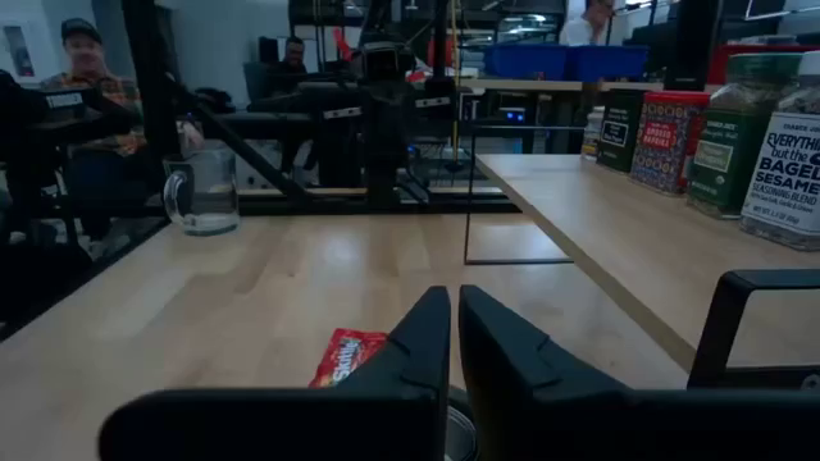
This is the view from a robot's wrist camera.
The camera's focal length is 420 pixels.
Is the green-lidded jar at (761, 74) beyond where the jaws end up after a 30 cm advance along their pointing direction? Write 1 for yes and 0 for no.
0

Could you tell me how far to the left or right the green-lidded jar at (761, 74) is from the fingers? I need it in cm. Roughly is fine.
That's 21 cm to the right.

